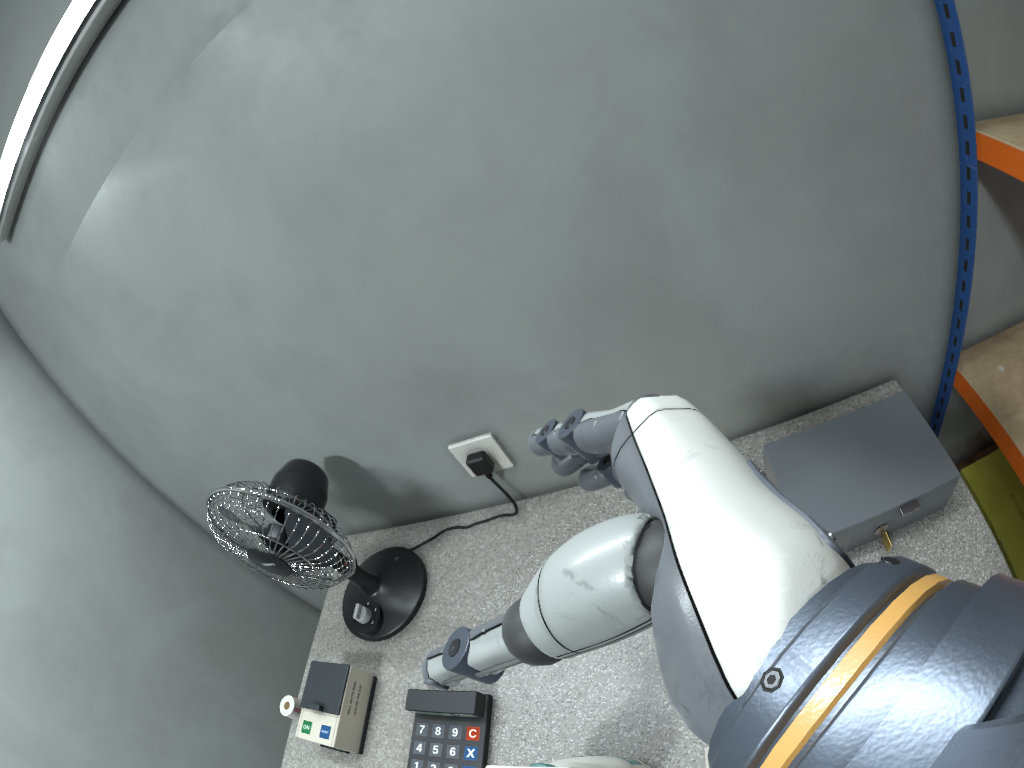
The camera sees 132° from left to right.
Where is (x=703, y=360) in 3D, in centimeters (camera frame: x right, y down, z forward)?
(27.3, -3.4, 59.6)

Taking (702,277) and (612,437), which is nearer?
(612,437)

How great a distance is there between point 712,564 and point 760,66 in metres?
0.52

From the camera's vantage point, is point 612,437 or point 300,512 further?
point 300,512

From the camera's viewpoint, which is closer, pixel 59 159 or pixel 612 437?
pixel 612 437

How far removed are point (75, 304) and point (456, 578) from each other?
3.131ft

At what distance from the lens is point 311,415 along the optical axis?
2.361ft

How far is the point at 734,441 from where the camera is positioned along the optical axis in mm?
683

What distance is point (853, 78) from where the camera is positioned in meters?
0.32

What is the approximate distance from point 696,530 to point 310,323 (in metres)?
0.62

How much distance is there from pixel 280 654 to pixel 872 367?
174.6 centimetres

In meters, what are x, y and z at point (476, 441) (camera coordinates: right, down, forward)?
(-0.057, 0.093, 0.715)

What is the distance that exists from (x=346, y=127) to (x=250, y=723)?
1545 millimetres

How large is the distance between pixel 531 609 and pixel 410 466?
2.331 ft

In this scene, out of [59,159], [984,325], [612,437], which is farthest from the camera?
[984,325]

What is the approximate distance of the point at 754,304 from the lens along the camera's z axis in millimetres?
531

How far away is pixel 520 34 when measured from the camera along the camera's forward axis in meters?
0.35

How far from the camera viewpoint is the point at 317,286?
55.9 cm

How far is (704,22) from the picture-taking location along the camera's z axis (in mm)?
323

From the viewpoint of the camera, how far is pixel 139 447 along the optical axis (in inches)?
33.86

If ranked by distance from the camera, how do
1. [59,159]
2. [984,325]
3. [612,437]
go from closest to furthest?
[612,437] → [59,159] → [984,325]

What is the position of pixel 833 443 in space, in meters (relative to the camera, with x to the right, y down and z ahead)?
(0.442, 0.082, 0.499)

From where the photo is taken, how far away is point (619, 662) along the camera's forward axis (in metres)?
0.51
